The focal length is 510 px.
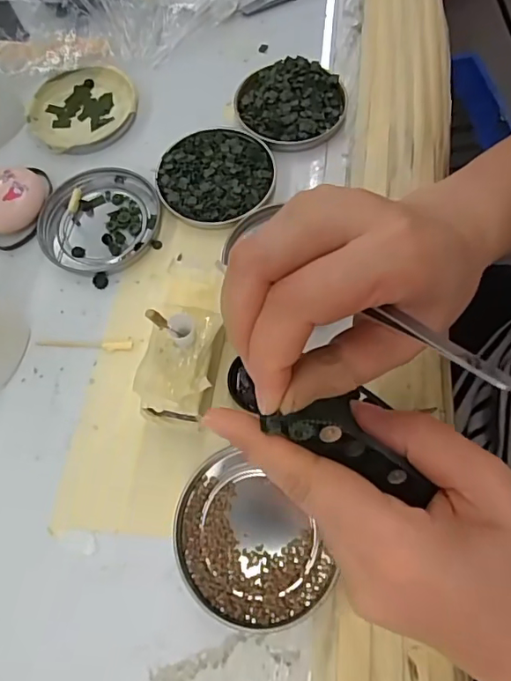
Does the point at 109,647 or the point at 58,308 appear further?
the point at 58,308

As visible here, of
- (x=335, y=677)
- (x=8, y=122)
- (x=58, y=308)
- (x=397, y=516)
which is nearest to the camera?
(x=397, y=516)

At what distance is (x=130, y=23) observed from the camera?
0.370 meters

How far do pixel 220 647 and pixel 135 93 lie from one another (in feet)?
1.139

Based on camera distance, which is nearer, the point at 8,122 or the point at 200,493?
the point at 200,493

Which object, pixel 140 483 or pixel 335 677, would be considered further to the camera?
pixel 140 483

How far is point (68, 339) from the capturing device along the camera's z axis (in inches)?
11.94

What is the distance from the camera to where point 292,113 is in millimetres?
342

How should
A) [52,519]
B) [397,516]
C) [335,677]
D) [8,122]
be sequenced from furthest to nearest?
1. [8,122]
2. [52,519]
3. [335,677]
4. [397,516]

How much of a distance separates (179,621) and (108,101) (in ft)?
1.114

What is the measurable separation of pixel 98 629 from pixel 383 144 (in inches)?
12.74

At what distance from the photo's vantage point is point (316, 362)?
179 millimetres

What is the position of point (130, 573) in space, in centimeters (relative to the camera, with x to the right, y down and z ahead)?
(-6.2, 11.0, 26.4)

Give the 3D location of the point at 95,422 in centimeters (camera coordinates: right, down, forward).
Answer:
(-8.9, 4.2, 28.8)

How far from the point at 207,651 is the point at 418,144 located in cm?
31.7

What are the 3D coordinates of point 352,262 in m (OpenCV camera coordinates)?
(0.031, -0.027, 0.163)

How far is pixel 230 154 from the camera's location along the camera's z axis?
0.332 m

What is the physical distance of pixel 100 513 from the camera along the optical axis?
0.273 m

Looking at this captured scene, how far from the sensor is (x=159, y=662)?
252mm

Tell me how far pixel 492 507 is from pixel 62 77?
389mm

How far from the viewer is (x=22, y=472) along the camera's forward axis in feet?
0.924

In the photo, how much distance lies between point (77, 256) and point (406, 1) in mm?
334

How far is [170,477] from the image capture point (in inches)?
10.90
